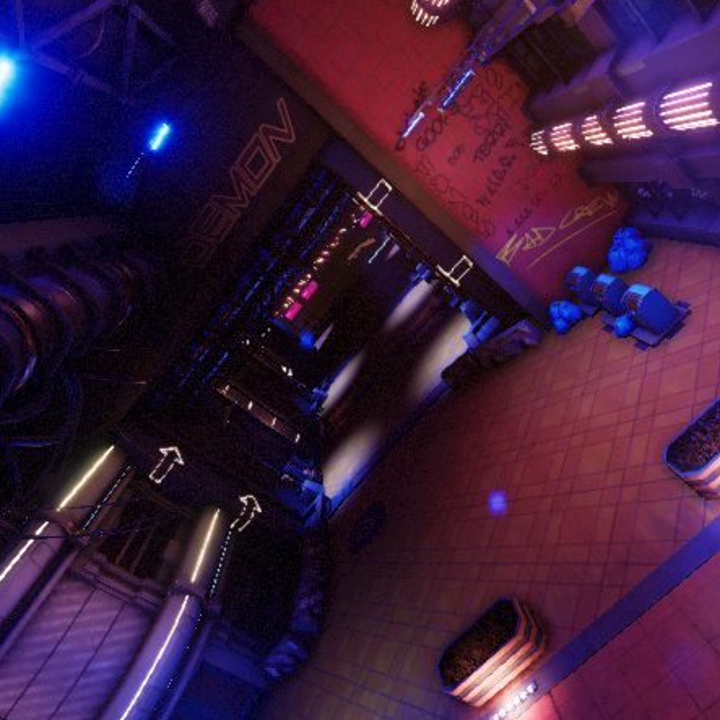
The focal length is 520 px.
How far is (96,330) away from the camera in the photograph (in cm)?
1241

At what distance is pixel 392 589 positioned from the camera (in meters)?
14.9

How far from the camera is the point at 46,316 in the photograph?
34.9 feet

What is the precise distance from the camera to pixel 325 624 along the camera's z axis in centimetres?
1675

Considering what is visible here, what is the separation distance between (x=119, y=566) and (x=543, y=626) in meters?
13.8

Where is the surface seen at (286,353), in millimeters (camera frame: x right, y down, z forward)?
(-6230, -326, 46167)

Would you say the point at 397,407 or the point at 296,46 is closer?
the point at 296,46

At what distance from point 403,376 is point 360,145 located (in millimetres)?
13290

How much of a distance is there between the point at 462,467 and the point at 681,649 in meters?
9.00

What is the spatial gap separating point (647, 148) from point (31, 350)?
45.8ft

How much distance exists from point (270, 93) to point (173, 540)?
15.6 m

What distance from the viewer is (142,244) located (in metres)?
18.1

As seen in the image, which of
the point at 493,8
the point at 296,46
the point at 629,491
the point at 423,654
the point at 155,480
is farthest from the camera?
the point at 155,480

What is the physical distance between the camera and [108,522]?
60.1 feet

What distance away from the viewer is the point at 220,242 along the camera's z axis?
18040 millimetres

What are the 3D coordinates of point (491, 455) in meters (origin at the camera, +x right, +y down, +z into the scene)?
(4.00, 2.94, 15.24)

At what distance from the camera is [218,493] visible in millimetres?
21355

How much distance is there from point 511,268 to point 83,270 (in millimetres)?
12099

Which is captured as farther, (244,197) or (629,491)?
(244,197)

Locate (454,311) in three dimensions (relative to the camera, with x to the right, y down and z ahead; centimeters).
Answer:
(489, -236, 2663)

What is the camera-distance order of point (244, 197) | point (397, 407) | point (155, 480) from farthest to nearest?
point (397, 407) → point (155, 480) → point (244, 197)

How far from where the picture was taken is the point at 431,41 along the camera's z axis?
589 inches

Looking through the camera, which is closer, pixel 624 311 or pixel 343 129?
pixel 624 311
